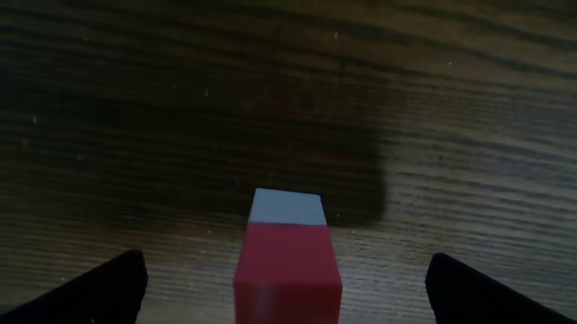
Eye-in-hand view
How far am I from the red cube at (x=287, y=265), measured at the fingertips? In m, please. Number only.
0.027
